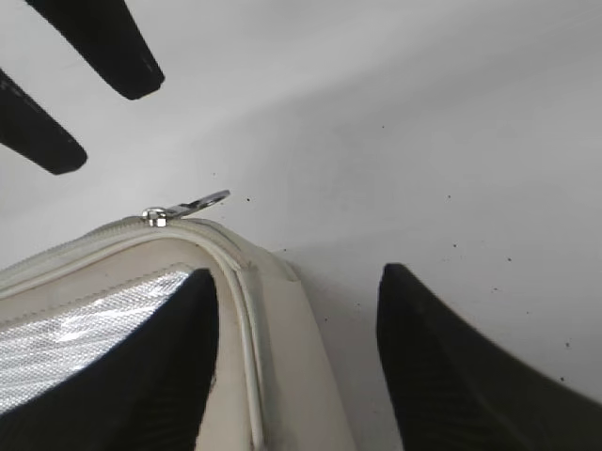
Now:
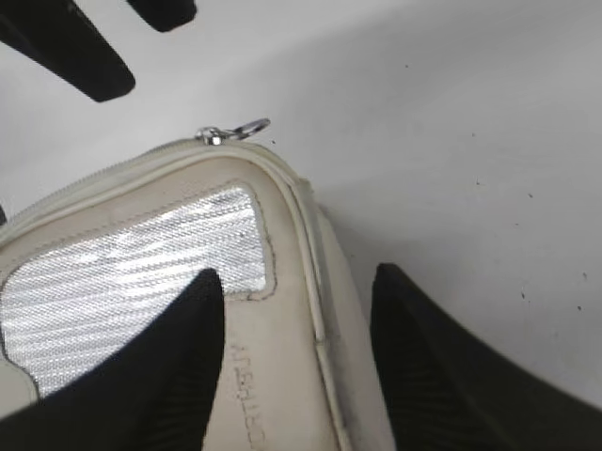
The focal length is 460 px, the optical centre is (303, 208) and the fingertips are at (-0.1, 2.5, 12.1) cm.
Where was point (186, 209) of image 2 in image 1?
[129, 293]
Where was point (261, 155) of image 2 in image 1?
[206, 238]
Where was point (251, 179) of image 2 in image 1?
[196, 263]
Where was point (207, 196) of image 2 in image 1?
[150, 280]
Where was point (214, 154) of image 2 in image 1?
[159, 236]
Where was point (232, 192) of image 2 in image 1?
[176, 276]
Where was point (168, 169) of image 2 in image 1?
[110, 251]
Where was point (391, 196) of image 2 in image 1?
[366, 258]
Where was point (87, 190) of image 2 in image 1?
[29, 271]
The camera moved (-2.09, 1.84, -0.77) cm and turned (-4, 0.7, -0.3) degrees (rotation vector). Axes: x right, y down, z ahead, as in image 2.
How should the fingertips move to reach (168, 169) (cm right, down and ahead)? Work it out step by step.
Match in image 1: (110, 251)
Lens distortion: small
With the camera's turn undone = (110, 251) rotated by (4, -0.7, 0.3) degrees = (104, 218)
Disparity in x = 104 - 168 = -64 px
Pixels from centre = 104 - 303 = -199 px
Depth = (focal length * move right - pixels from centre * move ahead) / disparity = (460 * (-2.09) - (-199) * (-0.77)) / (-64) = (-961.4 - 153.23) / (-64) = -1114.63 / (-64) = 17.4 cm
Right of the camera = (x - centre x) * depth / focal length = (168 - 303) * 17.4 / 460 = -5.1 cm
Down from the camera = (y - centre y) * depth / focal length = (169 - 208) * 17.4 / 460 = -1.5 cm
From the fingertips = (right, down, depth) - fingertips = (-5.1, -1.5, 17.4) - (-0.1, 2.5, 12.1) = (-5.0, -4.0, 5.3) cm
If I closed now, would that point be between the fingertips? no
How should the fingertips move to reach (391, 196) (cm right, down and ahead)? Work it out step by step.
Match in image 1: (366, 258)
Lens distortion: small
With the camera's turn undone = (366, 258) rotated by (4, -0.7, 0.3) degrees = (360, 226)
Disparity in x = 360 - 391 = -31 px
Pixels from centre = 360 - 303 = 57 px
Depth = (focal length * move right - pixels from centre * move ahead) / disparity = (460 * (-2.09) - 57 * (-0.77)) / (-31) = (-961.4 - (-43.89)) / (-31) = -917.51 / (-31) = 29.6 cm
Right of the camera = (x - centre x) * depth / focal length = (391 - 303) * 29.6 / 460 = 5.7 cm
Down from the camera = (y - centre y) * depth / focal length = (196 - 208) * 29.6 / 460 = -0.8 cm
From the fingertips = (right, down, depth) - fingertips = (5.7, -0.8, 29.6) - (-0.1, 2.5, 12.1) = (5.8, -3.3, 17.5) cm
If I closed now, would that point be between the fingertips? no
